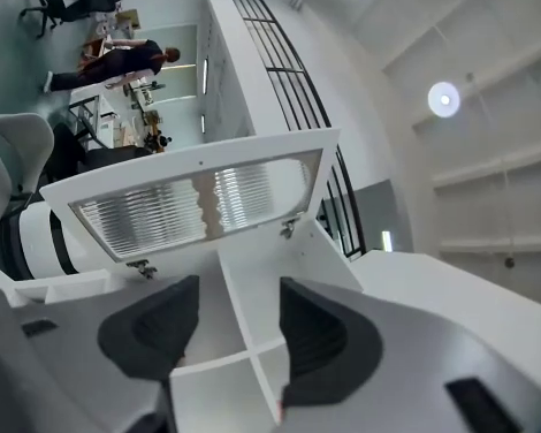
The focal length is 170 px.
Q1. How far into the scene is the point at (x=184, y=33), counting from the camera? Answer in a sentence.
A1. By my estimate, the point at (x=184, y=33) is 2.84 m from the camera.

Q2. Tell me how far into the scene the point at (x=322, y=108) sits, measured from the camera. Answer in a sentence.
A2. The estimated depth of the point at (x=322, y=108) from the camera is 2.49 m.

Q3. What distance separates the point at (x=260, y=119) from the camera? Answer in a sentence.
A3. The point at (x=260, y=119) appears at a camera distance of 1.94 m.

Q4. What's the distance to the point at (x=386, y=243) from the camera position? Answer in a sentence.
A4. The point at (x=386, y=243) appears at a camera distance of 3.47 m.

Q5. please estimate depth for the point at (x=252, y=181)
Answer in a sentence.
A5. In this image, the depth of the point at (x=252, y=181) is roughly 0.37 m.

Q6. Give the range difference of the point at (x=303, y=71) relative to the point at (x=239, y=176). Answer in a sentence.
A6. The point at (x=303, y=71) is farther from the camera than the point at (x=239, y=176) by 2.07 m.

